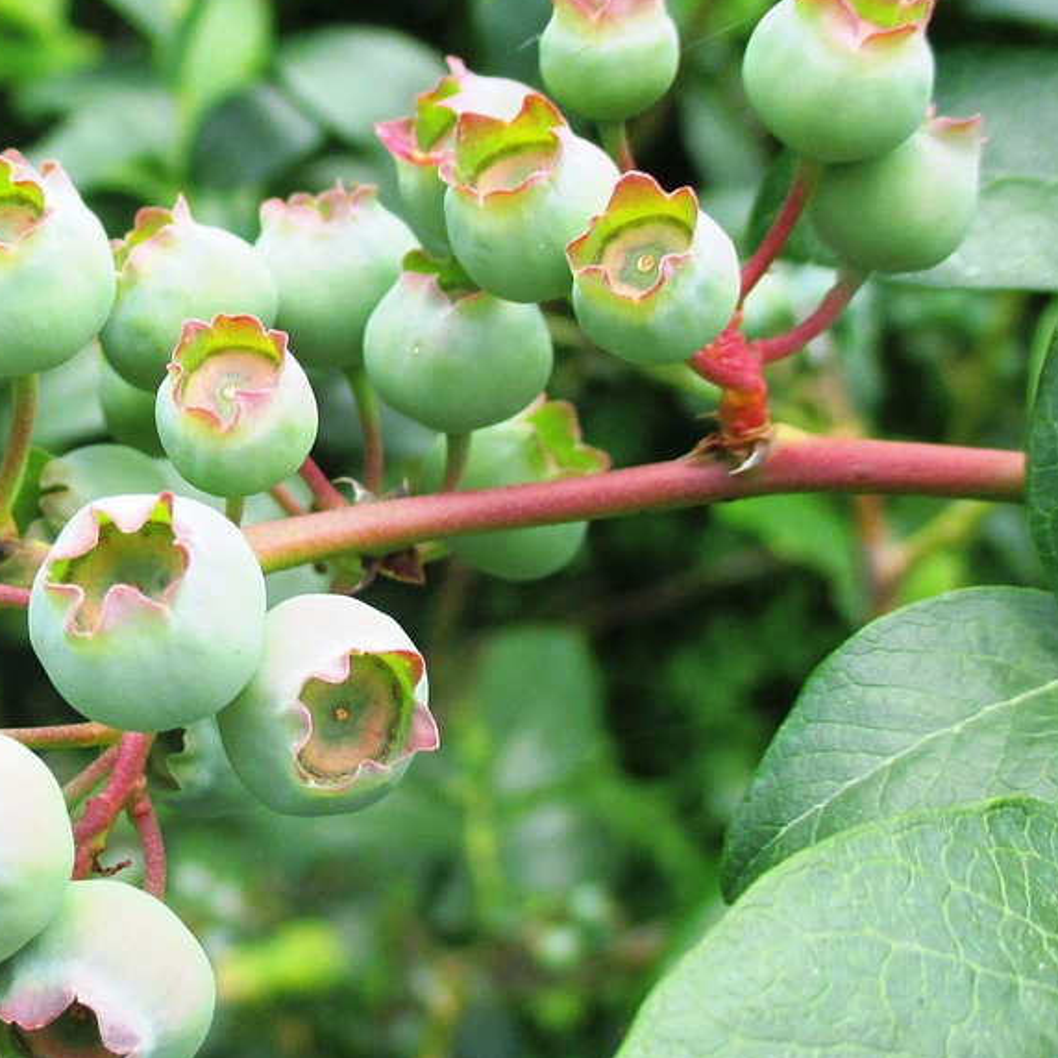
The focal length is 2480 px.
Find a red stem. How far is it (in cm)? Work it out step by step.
Pixel: (646, 496)
Edges: (248, 539), (1016, 454)
Size in pixels = sqrt((1016 - 248)**2 + (539 - 454)**2) = 773 px
Real size ~ 3.4 cm
Depth = focal length * real size / size in pixels = 2480 * 3.4 / 773 = 10.9 cm
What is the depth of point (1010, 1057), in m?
0.09
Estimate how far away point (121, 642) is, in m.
0.09
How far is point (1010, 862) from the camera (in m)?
0.10
